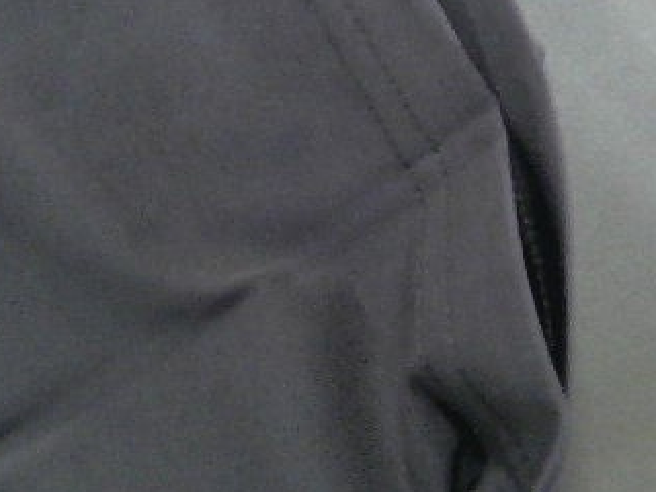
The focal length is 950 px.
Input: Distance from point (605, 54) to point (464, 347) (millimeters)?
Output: 62 mm
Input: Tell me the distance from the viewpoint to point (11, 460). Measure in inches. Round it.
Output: 7 in
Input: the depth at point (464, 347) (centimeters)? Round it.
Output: 17 cm
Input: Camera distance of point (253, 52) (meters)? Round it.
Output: 0.18 m
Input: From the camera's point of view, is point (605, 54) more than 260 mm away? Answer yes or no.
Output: no
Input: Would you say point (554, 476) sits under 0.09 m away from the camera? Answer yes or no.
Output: no
